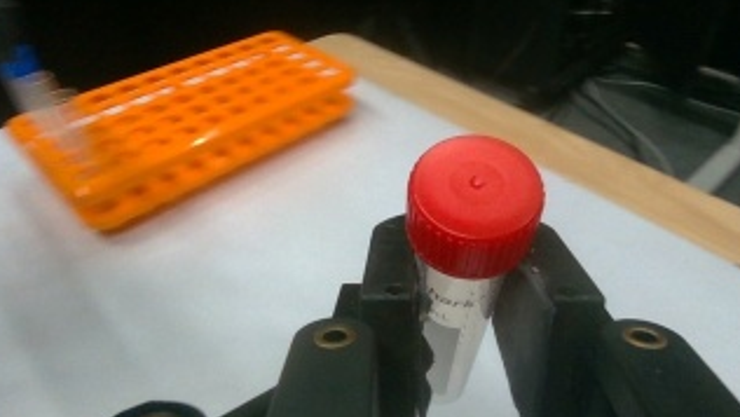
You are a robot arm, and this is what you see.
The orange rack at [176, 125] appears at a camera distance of 37 cm.
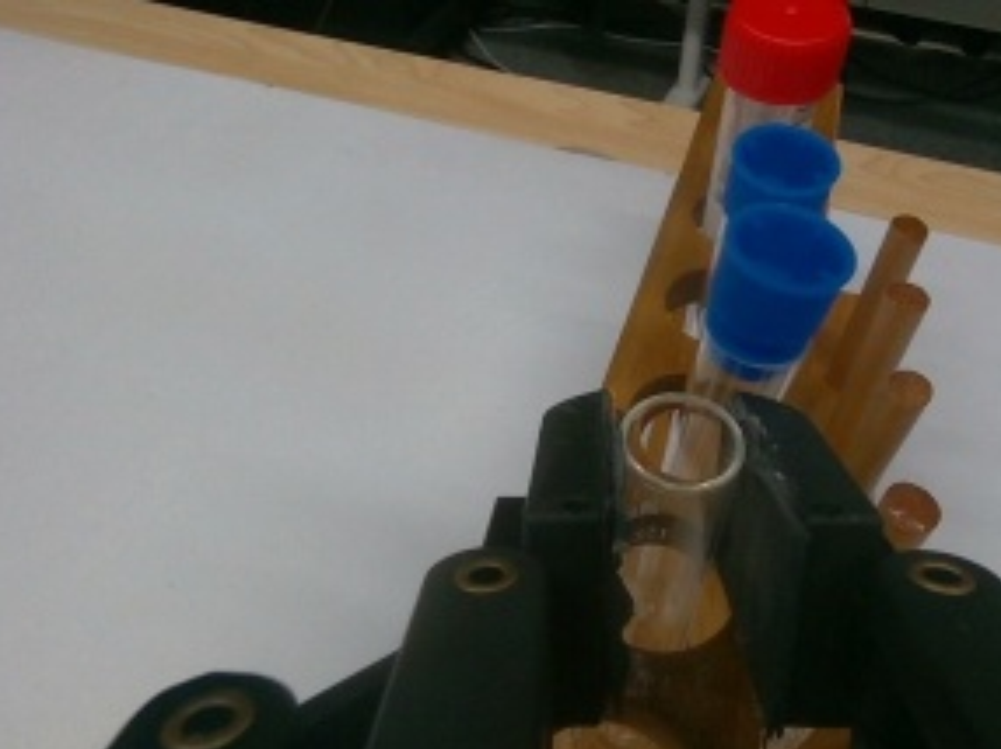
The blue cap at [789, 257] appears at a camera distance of 8 cm.
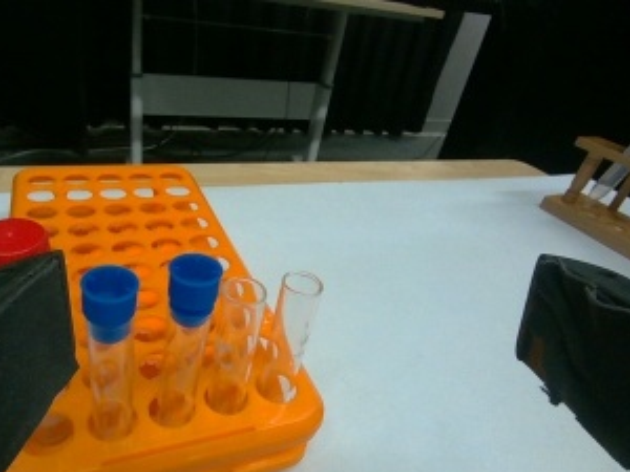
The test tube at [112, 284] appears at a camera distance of 13 cm.
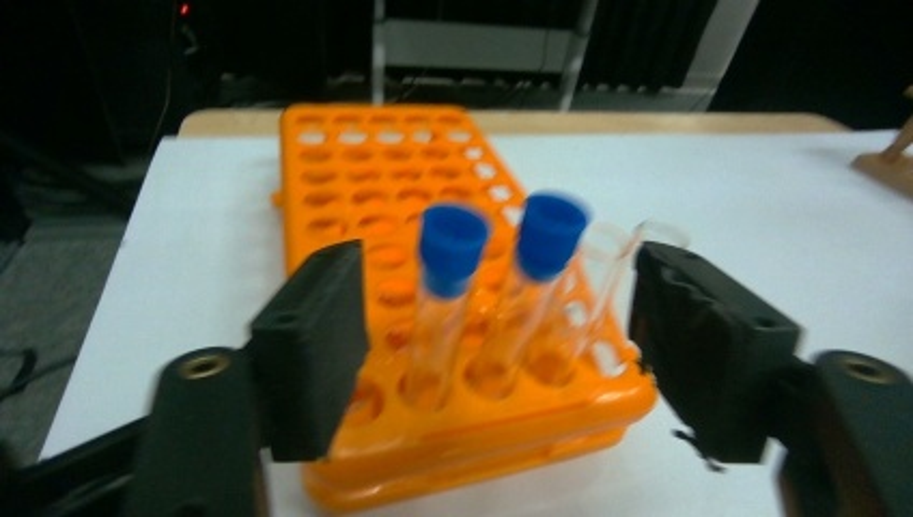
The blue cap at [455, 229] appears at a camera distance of 11 cm.
